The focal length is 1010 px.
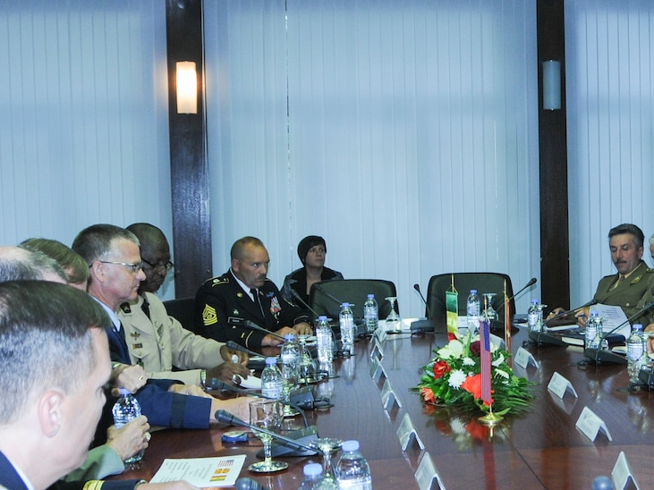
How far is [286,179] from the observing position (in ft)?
24.5

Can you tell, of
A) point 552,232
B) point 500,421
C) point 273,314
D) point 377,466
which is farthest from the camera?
point 552,232

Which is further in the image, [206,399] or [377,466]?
[206,399]

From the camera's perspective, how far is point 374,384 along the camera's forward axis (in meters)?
4.07

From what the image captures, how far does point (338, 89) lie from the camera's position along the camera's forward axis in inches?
293

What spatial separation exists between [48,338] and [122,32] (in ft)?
20.8

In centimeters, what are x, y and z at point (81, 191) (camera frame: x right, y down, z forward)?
(-170, -37, 746)

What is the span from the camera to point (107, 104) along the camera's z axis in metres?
7.45

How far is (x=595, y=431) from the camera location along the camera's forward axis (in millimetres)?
2807

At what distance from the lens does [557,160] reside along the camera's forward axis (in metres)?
7.29

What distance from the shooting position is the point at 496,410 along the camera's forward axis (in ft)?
10.6

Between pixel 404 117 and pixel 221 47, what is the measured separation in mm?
1390

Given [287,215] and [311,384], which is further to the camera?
[287,215]

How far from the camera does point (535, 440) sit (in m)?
2.87

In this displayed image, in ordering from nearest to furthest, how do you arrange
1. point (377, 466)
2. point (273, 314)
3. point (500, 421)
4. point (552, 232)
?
point (377, 466) → point (500, 421) → point (273, 314) → point (552, 232)

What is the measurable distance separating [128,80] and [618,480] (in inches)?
229

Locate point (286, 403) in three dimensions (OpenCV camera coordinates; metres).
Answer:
(-0.13, 0.54, 3.49)

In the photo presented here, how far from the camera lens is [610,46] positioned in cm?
741

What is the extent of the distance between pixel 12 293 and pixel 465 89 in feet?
20.7

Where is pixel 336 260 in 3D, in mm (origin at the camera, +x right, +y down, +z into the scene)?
(81, 117, 7479)

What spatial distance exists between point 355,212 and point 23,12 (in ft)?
8.73

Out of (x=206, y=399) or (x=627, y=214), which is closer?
(x=206, y=399)

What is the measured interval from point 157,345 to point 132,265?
1064 mm
